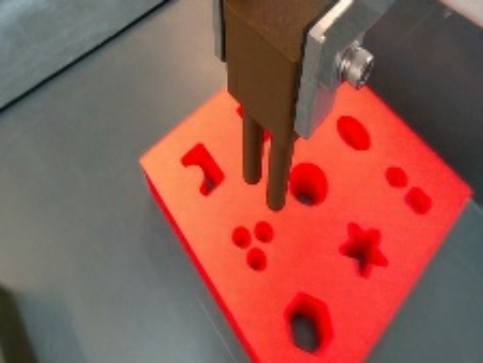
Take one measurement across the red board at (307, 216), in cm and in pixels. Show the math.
Real size: about 22.9 cm
Opposite edges: (218, 300), (404, 125)
Size in the image = sqrt((404 - 218)^2 + (300 - 125)^2) = 255 px
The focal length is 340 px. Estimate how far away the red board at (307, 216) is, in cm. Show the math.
Distance from the camera = focal length * real size / size in the image = 340 * 22.9 / 255 = 30.5 cm
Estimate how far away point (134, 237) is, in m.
0.345
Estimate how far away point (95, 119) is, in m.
0.406
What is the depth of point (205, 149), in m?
0.337
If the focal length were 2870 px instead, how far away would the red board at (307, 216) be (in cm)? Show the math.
Distance from the camera = focal length * real size / size in the image = 2870 * 22.9 / 255 = 257.7 cm
